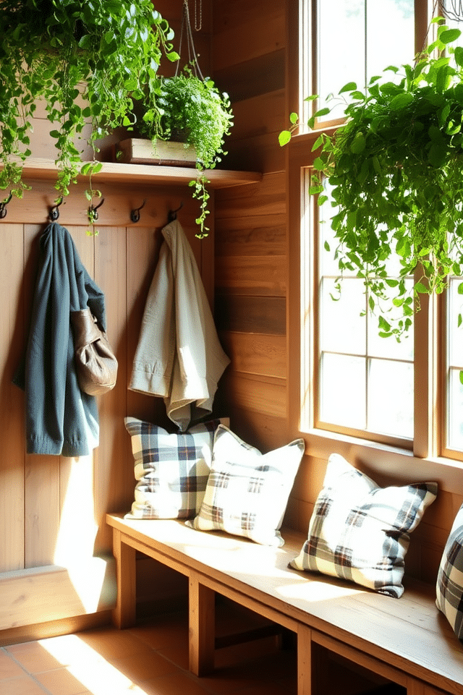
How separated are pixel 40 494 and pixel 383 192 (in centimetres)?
224

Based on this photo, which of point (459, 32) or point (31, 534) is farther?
point (31, 534)

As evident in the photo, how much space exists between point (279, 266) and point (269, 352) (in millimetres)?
372

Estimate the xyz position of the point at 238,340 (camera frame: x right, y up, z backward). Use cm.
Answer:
(3, 3, -423)

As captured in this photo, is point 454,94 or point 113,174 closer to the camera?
point 454,94

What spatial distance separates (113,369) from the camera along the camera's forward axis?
12.9 feet

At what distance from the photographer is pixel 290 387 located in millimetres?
3827

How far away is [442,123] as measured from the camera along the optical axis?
219 centimetres

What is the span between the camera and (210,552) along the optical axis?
3.56 metres

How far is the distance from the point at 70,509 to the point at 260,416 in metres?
0.90

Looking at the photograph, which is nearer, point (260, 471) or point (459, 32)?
point (459, 32)

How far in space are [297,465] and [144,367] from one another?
818 millimetres

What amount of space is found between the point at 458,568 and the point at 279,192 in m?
1.82

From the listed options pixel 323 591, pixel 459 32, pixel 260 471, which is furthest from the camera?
pixel 260 471

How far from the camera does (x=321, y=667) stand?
2994mm

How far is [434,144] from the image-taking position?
2.20 metres

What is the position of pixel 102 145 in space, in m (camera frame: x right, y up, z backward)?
(-0.56, 0.87, -4.11)

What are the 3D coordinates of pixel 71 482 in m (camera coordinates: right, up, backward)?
(-0.68, -0.57, -4.09)

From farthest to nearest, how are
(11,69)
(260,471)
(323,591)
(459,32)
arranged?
(260,471) > (323,591) > (11,69) > (459,32)

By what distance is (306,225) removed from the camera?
148 inches

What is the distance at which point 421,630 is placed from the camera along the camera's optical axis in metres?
2.73

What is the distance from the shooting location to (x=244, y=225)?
13.6 feet

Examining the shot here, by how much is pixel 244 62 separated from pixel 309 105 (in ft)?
1.79
